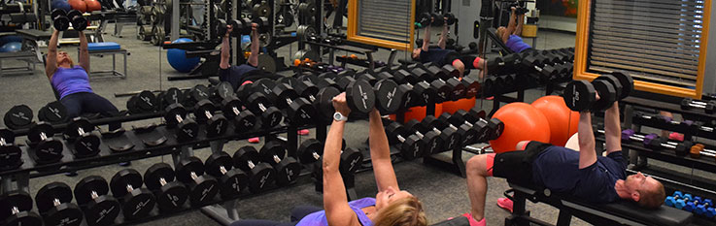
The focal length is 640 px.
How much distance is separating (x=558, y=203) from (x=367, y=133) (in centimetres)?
228

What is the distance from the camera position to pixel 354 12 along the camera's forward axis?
572 cm

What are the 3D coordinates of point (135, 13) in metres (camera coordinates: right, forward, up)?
(-2.10, 6.03, 0.94)

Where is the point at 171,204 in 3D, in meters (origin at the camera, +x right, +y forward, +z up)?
(-0.87, 2.98, -0.43)

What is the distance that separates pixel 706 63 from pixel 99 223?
431 centimetres

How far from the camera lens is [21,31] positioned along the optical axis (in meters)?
5.85

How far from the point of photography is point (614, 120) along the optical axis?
127 inches

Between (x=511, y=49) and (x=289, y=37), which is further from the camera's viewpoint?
(x=289, y=37)

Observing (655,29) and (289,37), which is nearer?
(655,29)

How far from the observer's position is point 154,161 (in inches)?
171

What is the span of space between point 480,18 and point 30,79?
3647 millimetres

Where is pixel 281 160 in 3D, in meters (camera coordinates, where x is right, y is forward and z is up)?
(-0.41, 3.44, -0.26)

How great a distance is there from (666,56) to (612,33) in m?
0.36

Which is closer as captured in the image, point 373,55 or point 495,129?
point 495,129

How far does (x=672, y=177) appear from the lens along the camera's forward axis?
4.35 m

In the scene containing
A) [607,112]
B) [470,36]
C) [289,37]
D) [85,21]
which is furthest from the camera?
[289,37]

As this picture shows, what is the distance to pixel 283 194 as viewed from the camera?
151 inches

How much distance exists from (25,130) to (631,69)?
3.66 meters

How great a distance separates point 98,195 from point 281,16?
471 cm

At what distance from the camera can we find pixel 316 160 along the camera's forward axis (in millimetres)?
3564

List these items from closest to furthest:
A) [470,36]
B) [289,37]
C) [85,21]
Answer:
[85,21], [470,36], [289,37]

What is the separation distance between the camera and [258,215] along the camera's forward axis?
351cm

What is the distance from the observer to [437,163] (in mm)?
4480
